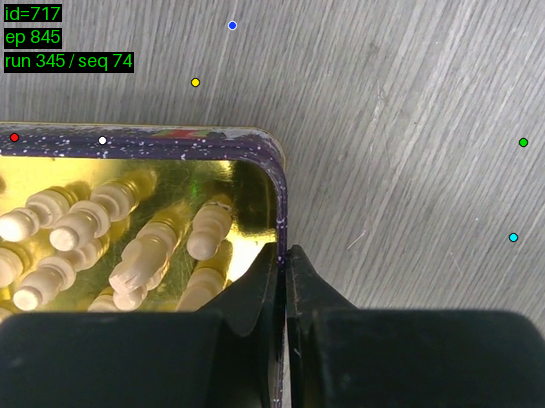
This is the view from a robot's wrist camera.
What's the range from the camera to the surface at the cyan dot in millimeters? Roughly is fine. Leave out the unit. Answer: 161
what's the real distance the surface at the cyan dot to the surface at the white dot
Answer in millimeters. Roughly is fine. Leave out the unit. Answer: 171
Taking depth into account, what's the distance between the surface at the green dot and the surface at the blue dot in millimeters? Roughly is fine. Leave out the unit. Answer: 133
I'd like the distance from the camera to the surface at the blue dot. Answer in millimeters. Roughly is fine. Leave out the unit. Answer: 158
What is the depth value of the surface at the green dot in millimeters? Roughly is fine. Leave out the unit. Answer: 151
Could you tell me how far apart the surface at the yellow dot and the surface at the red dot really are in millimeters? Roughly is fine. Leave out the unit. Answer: 78
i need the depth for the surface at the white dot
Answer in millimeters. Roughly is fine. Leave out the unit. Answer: 111
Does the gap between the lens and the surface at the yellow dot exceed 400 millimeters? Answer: no
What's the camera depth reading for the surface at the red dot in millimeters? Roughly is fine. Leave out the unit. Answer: 111
